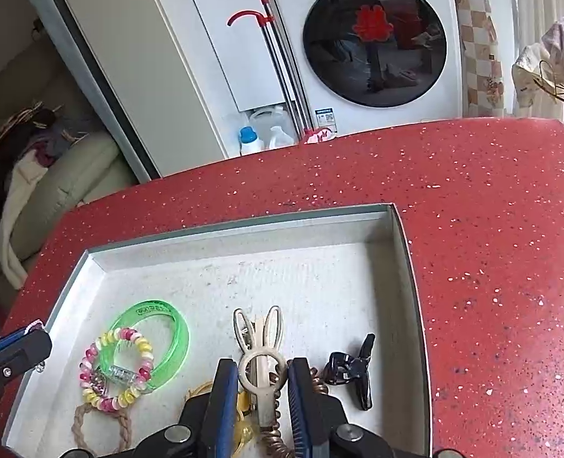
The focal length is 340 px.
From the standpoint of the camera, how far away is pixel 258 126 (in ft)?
4.202

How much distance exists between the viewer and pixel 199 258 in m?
0.291

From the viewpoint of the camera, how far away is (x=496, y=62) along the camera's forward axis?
3.204ft

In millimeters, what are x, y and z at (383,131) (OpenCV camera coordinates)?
(122, -120, 381)

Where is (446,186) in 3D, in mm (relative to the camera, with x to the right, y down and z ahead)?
(152, -44, 286)

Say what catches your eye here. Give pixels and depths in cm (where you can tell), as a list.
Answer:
- green bangle [180, 334]
- beige rabbit-ear hair clip [261, 355]: 12.7 cm
- grey tray [409, 295]: 18.4 cm
- red table [542, 268]: 19.7 cm
- coloured bead bracelet [117, 372]

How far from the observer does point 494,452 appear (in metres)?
0.124

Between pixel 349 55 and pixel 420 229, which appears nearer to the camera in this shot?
pixel 420 229

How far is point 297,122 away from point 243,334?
1.111m

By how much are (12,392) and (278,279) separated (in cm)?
30.7

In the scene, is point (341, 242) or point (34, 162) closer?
point (341, 242)

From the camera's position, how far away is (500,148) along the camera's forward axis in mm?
309

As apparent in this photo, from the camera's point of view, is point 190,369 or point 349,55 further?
point 349,55

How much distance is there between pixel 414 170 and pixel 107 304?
0.323 meters

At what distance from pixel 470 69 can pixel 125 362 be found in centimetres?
138.6

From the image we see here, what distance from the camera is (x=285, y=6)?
0.943 meters

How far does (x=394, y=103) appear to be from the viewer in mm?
1146

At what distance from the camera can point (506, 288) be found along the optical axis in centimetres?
19.6
